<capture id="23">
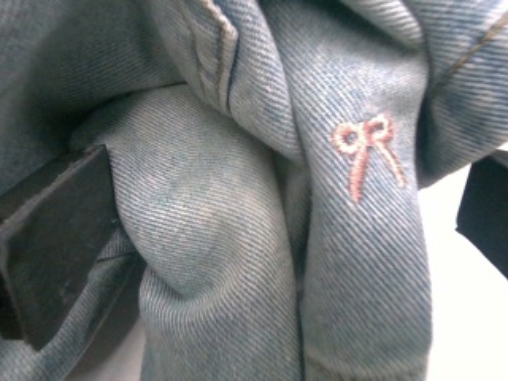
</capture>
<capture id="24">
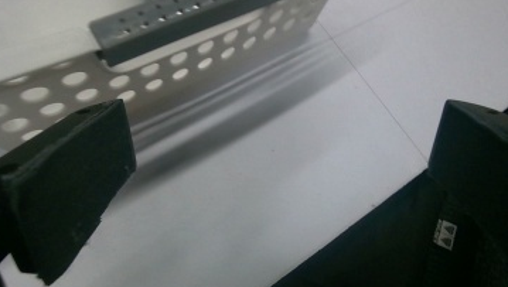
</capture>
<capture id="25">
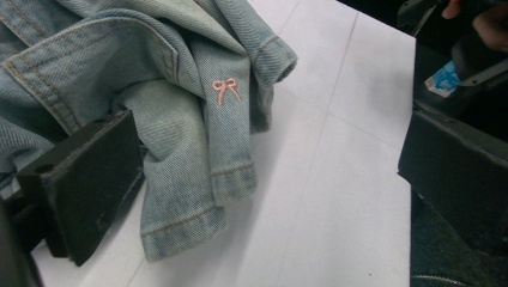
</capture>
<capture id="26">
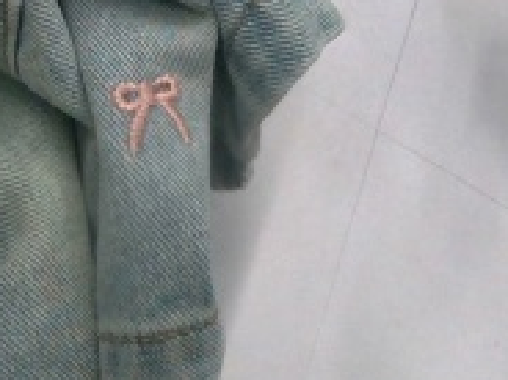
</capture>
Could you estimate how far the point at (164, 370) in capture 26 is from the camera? It's roughly 0.118m from the lens.
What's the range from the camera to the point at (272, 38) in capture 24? Around 0.185m.
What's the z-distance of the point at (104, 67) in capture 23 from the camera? Close to 0.091m.
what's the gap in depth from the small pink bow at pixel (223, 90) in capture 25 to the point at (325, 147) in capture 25 0.121m behind.
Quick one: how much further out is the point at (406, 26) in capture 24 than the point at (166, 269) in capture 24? 0.078m farther.
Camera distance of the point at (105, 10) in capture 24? I'd say 0.193m.
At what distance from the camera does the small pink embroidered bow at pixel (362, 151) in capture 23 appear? Maybe 0.066m.
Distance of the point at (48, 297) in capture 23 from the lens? That's 0.063m.
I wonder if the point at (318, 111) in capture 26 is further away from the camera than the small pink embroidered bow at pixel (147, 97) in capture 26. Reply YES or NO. YES
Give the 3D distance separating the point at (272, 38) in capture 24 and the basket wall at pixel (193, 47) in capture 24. The distance is about 0.061m.
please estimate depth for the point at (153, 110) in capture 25 About 0.166m.
